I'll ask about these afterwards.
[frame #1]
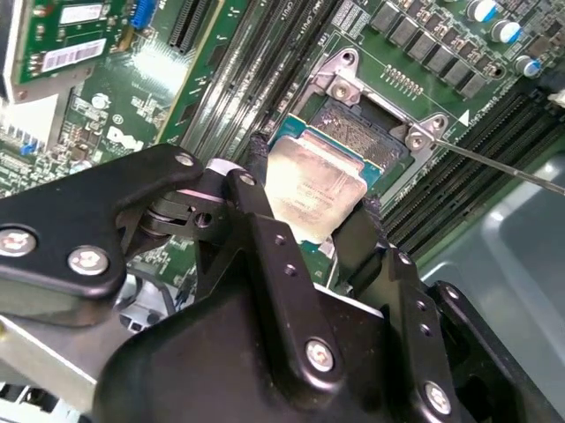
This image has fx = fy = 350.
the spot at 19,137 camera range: 7.5 inches
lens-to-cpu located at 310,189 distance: 5.6 inches
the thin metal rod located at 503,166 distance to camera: 5.2 inches
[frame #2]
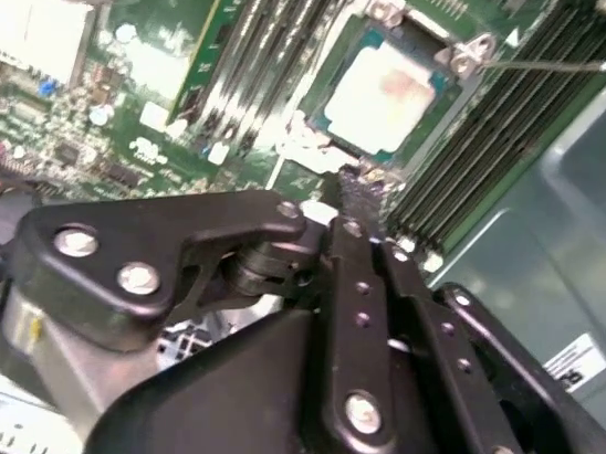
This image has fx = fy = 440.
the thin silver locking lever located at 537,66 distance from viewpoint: 8.0 inches
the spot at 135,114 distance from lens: 9.1 inches
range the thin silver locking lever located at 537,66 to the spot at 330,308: 7.3 inches
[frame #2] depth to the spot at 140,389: 2.4 inches
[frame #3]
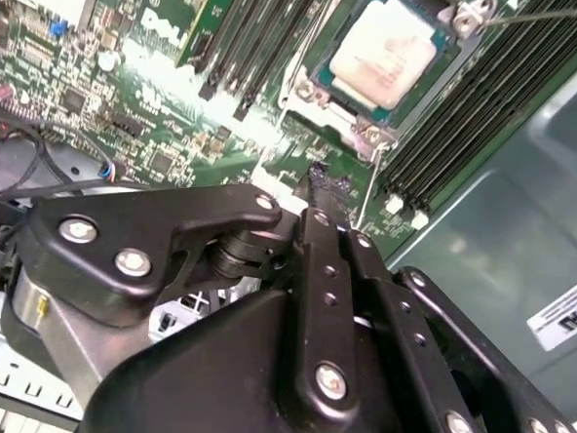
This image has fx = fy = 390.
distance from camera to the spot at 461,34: 7.6 inches
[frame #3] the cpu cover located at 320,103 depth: 8.3 inches
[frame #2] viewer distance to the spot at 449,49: 8.0 inches
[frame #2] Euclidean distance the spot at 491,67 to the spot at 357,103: 2.6 inches
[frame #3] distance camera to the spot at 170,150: 9.2 inches
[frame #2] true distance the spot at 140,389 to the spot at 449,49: 7.9 inches
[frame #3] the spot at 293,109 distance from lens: 8.4 inches
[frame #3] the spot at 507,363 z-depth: 3.9 inches
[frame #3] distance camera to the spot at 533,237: 7.0 inches
